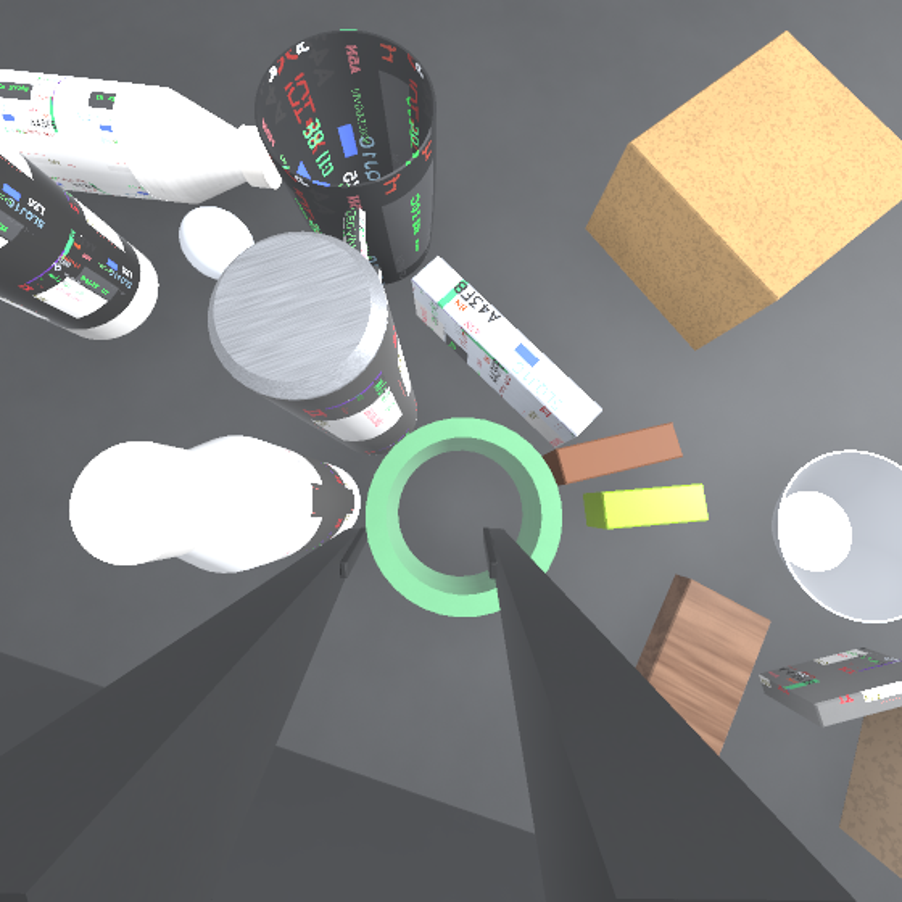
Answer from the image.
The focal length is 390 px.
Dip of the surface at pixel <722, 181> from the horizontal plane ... 0 deg
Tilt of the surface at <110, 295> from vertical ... 0 deg
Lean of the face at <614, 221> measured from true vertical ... 0 deg
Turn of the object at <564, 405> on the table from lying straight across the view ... 45 deg
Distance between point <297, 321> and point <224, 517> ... 6.0 cm
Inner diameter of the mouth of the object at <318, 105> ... 8.0 cm
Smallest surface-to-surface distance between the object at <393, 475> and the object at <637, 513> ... 2.8 cm
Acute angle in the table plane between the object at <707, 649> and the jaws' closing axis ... 62 deg
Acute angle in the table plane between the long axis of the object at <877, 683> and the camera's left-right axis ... 13 deg
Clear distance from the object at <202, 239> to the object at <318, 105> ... 3.8 cm
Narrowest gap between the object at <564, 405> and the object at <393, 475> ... 2.2 cm
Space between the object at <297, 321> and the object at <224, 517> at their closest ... 1.4 cm
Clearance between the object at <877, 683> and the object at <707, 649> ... 1.6 cm
